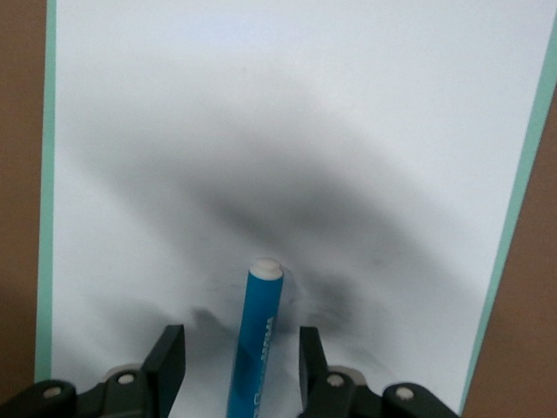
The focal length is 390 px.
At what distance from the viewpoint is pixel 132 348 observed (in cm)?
19.5

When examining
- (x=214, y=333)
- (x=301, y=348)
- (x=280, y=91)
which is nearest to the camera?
(x=301, y=348)

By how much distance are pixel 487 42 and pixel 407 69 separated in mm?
34

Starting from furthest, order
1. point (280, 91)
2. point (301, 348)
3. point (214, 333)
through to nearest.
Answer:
point (214, 333) → point (280, 91) → point (301, 348)

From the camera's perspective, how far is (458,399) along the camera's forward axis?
0.624 ft

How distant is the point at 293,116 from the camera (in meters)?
0.170

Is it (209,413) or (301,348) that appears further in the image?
(209,413)

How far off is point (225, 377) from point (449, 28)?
0.631ft

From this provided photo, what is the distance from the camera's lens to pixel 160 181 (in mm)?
178

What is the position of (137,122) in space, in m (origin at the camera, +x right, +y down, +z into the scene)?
(-0.065, -0.040, 0.174)

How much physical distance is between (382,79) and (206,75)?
0.077 metres

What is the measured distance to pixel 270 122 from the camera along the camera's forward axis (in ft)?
0.562

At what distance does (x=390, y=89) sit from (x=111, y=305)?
168mm

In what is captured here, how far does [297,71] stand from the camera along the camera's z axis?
6.57 inches

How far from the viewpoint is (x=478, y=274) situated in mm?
179

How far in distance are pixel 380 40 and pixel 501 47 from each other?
0.164 feet

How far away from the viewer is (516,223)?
0.175m

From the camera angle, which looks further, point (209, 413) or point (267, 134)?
point (209, 413)

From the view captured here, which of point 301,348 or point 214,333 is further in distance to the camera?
point 214,333

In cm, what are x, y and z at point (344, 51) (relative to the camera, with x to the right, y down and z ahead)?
(2.8, -6.8, 16.5)

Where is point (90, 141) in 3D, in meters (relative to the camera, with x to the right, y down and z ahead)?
(-0.088, -0.032, 0.177)

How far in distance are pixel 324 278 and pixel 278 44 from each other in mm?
108

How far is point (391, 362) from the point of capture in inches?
7.42
